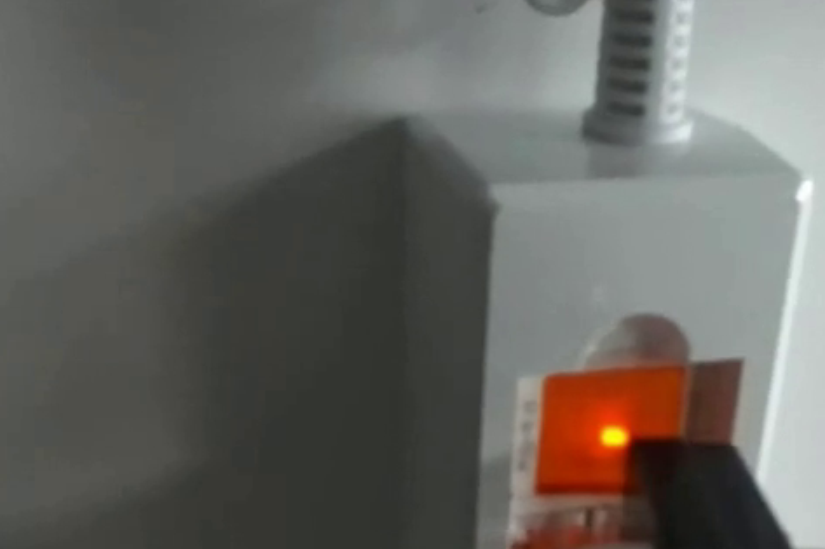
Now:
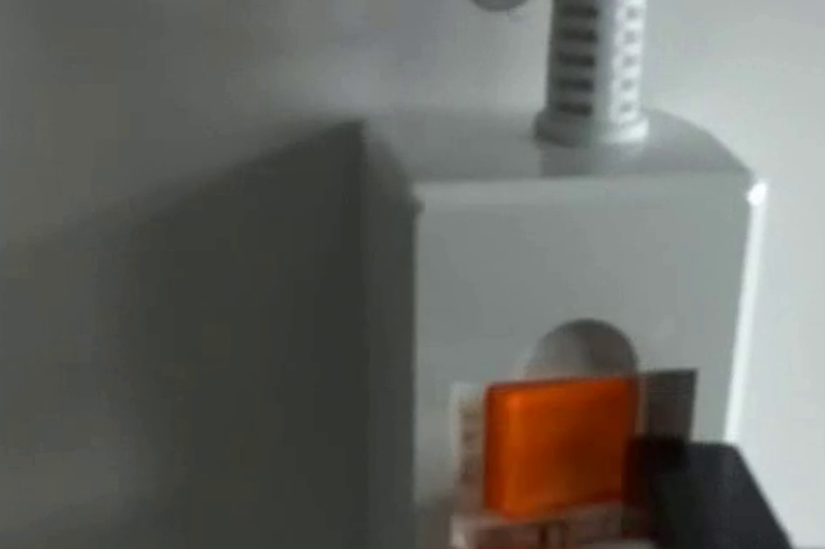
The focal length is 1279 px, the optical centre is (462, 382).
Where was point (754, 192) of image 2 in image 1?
[801, 190]
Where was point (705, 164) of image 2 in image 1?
[752, 164]
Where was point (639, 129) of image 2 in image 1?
[684, 130]
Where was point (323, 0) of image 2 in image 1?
[376, 3]
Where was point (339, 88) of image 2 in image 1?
[392, 89]
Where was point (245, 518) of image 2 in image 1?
[290, 507]
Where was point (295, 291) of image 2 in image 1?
[343, 286]
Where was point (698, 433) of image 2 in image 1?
[739, 421]
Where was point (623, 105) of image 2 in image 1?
[671, 106]
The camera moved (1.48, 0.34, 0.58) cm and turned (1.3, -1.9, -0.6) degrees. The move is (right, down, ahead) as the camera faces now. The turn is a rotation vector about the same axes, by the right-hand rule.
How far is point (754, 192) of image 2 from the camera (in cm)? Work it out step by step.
Same point in image 1: (801, 190)
Lens distortion: small
With the camera's turn undone = (801, 190) rotated by (-1.3, 1.9, 0.6) degrees = (848, 222)
Disparity in x = 848 - 754 = 94 px
Pixels from centre = 848 - 462 = 386 px
Depth = (focal length × move right - pixels from centre × move ahead) / disparity = (1279 × 1.48 - 386 × 0.58) / 94 = (1892.92 - 223.88) / 94 = 1669.04 / 94 = 17.8 cm
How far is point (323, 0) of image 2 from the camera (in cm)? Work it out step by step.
Same point in image 1: (376, 3)
Lens distortion: small
With the camera's turn undone = (376, 3) rotated by (-1.3, 1.9, 0.6) degrees = (423, 34)
Disparity in x = 423 - 323 = 100 px
Pixels from centre = 423 - 462 = -39 px
Depth = (focal length × move right - pixels from centre × move ahead) / disparity = (1279 × 1.48 - (-39) × 0.58) / 100 = (1892.92 - (-22.62)) / 100 = 1915.54 / 100 = 19.2 cm
